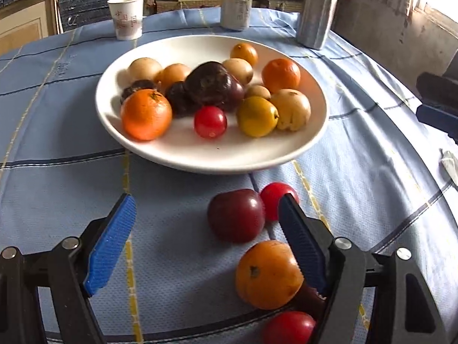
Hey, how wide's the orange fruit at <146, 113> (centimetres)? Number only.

4.4

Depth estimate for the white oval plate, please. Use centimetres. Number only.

20.6

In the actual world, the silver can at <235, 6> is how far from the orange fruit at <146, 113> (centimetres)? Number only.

35.7

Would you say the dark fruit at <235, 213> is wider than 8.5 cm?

No

